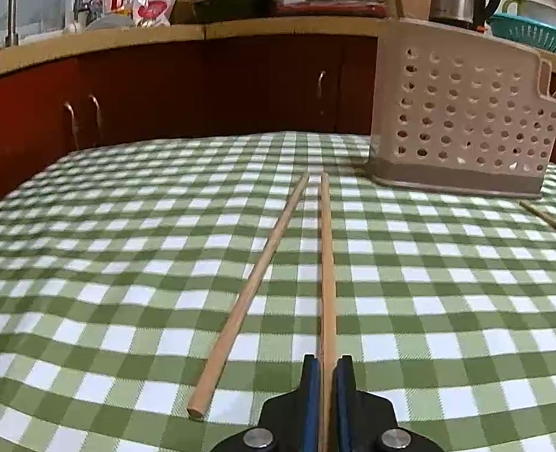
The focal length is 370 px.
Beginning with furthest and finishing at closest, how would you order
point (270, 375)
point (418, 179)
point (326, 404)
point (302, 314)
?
point (418, 179)
point (302, 314)
point (270, 375)
point (326, 404)

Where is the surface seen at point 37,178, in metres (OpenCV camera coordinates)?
(-0.304, -0.070, 0.386)

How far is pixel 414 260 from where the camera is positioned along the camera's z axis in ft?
0.661

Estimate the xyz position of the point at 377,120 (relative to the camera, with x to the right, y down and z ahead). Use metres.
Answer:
(0.085, -0.095, 0.306)

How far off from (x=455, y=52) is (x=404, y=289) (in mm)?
198

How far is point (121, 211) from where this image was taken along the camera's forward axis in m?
0.273

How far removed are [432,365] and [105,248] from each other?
20.4 centimetres

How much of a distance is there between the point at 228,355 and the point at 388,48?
0.252 meters

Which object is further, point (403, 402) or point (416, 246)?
point (416, 246)

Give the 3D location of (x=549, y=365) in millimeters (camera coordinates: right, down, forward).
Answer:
(121, 60, 121)

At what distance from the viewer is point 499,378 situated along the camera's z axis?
12.0 cm

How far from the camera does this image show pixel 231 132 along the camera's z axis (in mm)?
915

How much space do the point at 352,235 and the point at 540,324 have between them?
0.126m

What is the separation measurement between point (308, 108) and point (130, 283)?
69.4 cm

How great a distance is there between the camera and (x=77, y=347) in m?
0.142

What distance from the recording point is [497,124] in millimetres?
266

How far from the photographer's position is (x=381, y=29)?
0.268m

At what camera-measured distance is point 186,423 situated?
11.1 cm

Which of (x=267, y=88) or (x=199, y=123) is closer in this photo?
(x=267, y=88)

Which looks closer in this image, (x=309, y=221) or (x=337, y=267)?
(x=337, y=267)

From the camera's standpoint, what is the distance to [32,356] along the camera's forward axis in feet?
0.438

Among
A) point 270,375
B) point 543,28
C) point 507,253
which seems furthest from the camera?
point 543,28

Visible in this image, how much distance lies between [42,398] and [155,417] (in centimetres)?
5.3
